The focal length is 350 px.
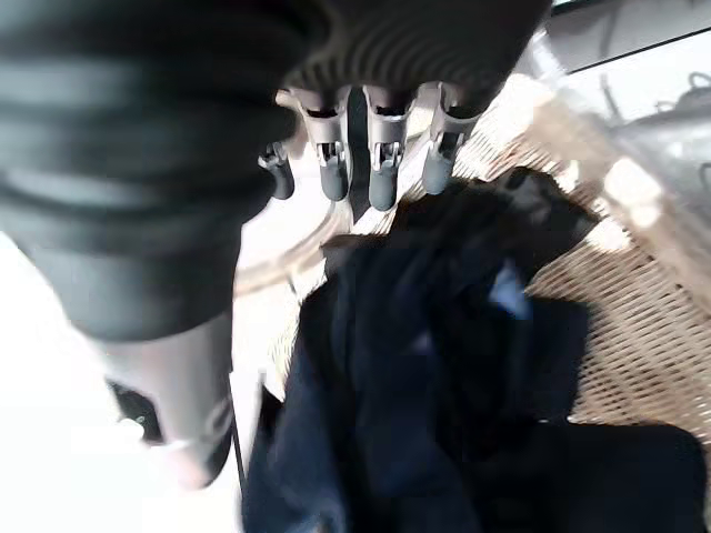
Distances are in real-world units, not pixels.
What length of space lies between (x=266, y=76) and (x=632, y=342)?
1.100 ft

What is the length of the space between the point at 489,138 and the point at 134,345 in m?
0.314

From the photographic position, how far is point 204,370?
0.074 meters

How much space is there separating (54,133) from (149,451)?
0.225 feet

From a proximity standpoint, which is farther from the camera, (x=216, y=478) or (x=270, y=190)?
(x=216, y=478)

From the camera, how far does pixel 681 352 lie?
0.845 ft

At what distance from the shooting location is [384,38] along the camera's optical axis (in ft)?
0.204

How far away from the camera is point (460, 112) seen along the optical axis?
0.101m

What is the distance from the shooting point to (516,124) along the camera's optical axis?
28.2cm

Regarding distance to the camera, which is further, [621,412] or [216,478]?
[621,412]

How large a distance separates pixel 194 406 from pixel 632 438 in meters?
0.135

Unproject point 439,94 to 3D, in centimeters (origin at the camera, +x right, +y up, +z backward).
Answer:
(2.6, 4.8, -9.0)

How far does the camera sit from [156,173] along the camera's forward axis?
0.159 feet

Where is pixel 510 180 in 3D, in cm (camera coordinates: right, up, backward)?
(12.4, 7.4, -25.4)

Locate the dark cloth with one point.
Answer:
(422,379)

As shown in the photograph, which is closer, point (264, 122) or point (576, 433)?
point (264, 122)

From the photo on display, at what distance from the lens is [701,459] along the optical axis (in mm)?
103

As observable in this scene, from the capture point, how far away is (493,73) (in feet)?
0.252
